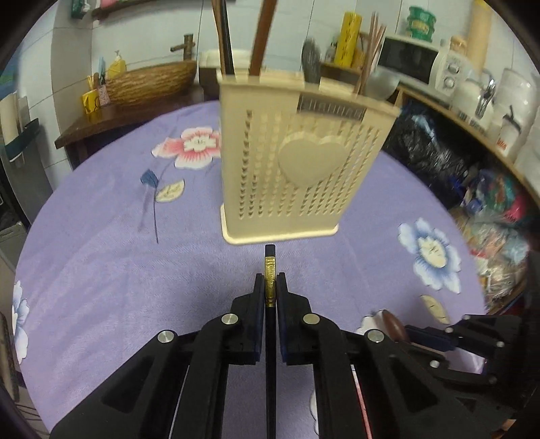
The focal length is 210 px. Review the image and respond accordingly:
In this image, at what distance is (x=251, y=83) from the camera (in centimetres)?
9.6

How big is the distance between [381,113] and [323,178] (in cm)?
7.4

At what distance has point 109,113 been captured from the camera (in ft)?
1.658

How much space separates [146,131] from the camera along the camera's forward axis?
352 mm

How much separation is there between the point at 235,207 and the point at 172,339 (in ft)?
0.411

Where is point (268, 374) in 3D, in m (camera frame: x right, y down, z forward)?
(-0.001, 0.083, 0.096)

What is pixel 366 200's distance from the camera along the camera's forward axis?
0.293 metres

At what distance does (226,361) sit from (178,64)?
794 millimetres

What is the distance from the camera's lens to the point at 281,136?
0.129m

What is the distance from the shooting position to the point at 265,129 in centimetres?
12.3

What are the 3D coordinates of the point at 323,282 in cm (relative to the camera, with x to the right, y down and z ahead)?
(5.1, 5.4, 19.4)

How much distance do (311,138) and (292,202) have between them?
0.066 meters

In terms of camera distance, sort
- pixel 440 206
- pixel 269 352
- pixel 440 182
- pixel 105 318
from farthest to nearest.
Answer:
1. pixel 440 182
2. pixel 440 206
3. pixel 105 318
4. pixel 269 352

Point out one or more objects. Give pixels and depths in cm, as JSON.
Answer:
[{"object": "table", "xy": [101, 236], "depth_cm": 18.1}, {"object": "chopstick", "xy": [270, 280], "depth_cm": 12.0}, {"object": "holder", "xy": [297, 152], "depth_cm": 14.1}]

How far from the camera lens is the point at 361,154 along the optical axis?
15.4 centimetres

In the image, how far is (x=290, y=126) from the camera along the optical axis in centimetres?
12.5

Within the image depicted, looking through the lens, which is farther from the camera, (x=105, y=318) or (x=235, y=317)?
(x=105, y=318)

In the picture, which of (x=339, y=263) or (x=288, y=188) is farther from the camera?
(x=339, y=263)
